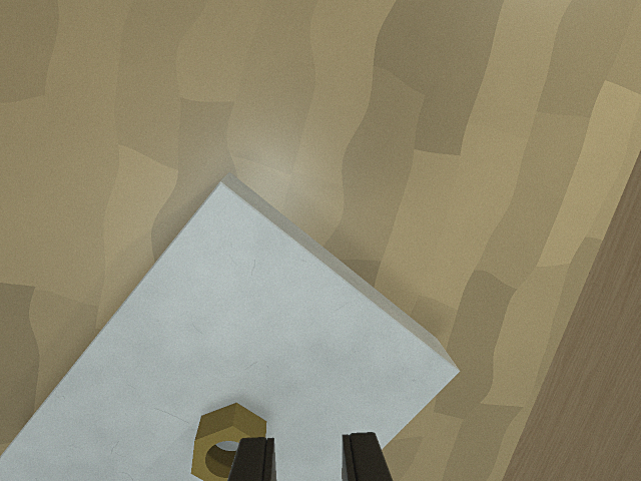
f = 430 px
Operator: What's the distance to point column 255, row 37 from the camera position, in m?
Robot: Approx. 0.236 metres.
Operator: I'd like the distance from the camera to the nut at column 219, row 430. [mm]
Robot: Approx. 231 millimetres.
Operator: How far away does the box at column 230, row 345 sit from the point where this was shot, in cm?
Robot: Approx. 24.0 centimetres.
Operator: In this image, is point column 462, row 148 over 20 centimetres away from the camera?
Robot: Yep.
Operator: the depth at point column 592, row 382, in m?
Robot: Approx. 1.067 metres.
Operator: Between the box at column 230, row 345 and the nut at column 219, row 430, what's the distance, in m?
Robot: Approx. 0.045 metres.
